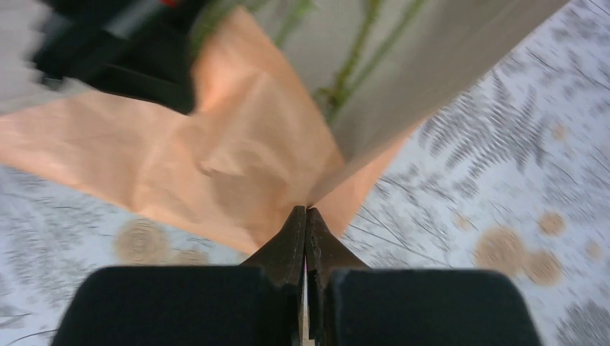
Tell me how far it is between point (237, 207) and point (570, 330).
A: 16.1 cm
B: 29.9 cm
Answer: B: 29.9 cm
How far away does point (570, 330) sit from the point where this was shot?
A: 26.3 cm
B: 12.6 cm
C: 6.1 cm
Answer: A: 26.3 cm
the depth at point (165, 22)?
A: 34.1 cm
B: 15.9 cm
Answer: B: 15.9 cm
